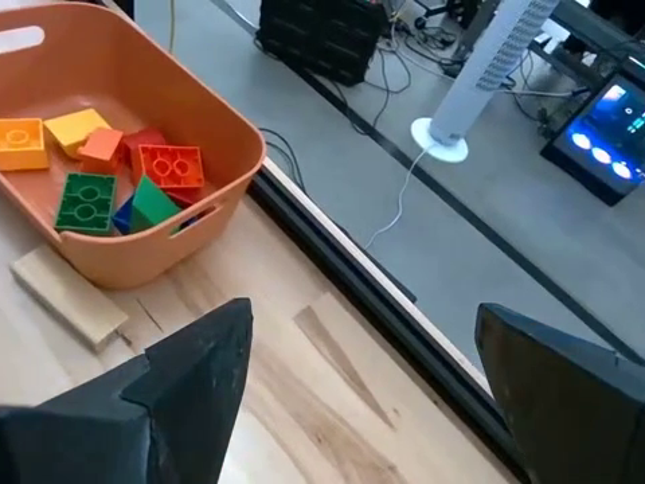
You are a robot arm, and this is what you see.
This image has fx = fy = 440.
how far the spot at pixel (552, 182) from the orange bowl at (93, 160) Approximately 2.30 metres
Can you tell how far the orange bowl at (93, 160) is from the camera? Approximately 0.31 metres
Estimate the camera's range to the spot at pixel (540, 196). Approximately 2.07 metres
